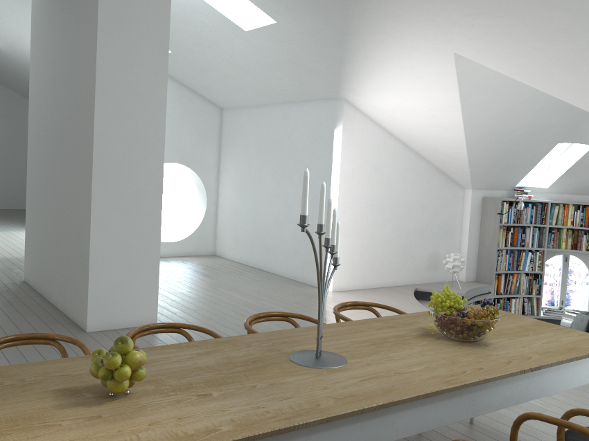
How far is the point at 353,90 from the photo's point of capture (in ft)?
25.5

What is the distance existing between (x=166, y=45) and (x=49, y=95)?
183 cm

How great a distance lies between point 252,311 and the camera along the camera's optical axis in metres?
6.98

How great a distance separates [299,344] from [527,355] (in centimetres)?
114

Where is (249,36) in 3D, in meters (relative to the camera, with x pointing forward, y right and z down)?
(7.45, -0.55, -2.25)

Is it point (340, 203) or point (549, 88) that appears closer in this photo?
point (549, 88)

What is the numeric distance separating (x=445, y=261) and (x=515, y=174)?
183 centimetres

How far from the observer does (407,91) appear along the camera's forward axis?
7188 mm

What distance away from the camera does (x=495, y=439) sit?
13.0 ft

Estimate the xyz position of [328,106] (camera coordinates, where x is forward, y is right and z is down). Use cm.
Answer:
(843, 46, -157)

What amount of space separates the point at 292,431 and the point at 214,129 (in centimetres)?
914

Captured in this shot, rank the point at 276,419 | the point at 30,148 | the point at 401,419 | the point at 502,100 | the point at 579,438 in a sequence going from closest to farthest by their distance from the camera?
the point at 276,419 → the point at 401,419 → the point at 579,438 → the point at 502,100 → the point at 30,148

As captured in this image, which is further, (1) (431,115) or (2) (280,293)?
(2) (280,293)

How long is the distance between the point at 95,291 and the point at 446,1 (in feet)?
13.5

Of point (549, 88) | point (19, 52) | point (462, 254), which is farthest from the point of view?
point (19, 52)

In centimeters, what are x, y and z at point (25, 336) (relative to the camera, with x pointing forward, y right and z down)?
(316, -138, 60)

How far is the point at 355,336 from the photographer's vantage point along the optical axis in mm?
3233

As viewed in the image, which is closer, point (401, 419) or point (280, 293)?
point (401, 419)

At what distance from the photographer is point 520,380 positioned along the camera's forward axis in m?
2.91

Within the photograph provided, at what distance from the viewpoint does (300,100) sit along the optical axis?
886 cm

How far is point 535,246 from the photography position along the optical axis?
9.96m

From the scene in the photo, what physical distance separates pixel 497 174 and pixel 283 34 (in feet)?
13.9

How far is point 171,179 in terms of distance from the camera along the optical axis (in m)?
17.9
